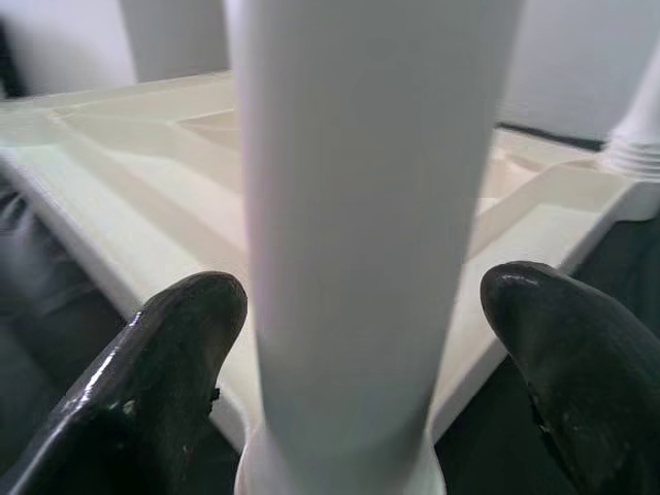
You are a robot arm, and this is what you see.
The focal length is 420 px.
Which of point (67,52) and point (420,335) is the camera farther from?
point (67,52)

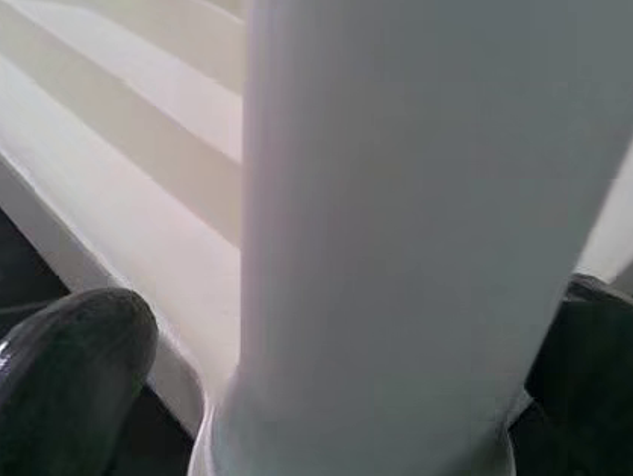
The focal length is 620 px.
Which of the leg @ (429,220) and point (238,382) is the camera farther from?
point (238,382)

